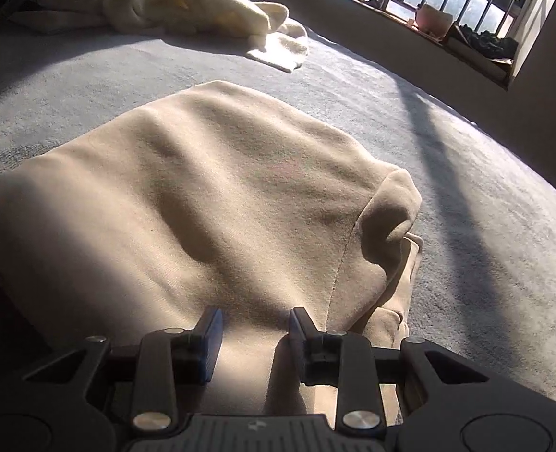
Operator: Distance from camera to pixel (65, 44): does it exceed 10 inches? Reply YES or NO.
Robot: YES.
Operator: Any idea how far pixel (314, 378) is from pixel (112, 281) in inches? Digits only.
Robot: 3.3
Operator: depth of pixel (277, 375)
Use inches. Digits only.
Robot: 5.3
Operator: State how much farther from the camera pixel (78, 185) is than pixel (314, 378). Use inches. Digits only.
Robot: 2.1
